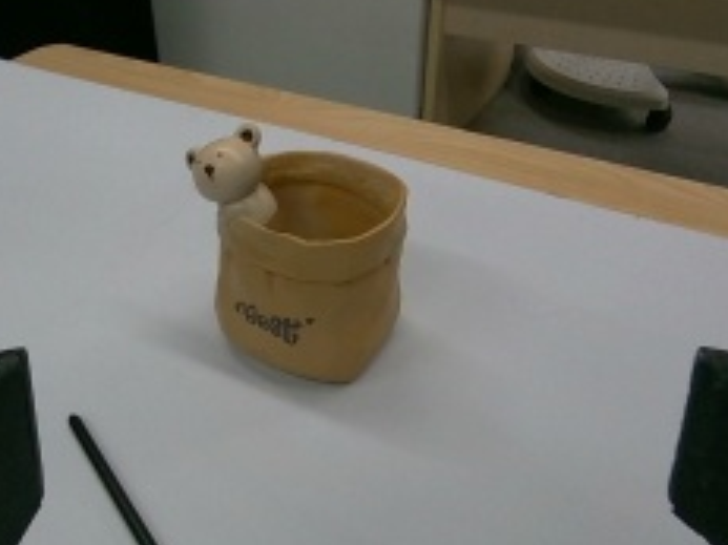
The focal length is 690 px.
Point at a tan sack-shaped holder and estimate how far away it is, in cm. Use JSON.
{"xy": [310, 266], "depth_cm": 26.0}
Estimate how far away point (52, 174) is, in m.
0.462
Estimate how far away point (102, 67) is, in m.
0.656
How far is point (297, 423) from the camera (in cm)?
28.8
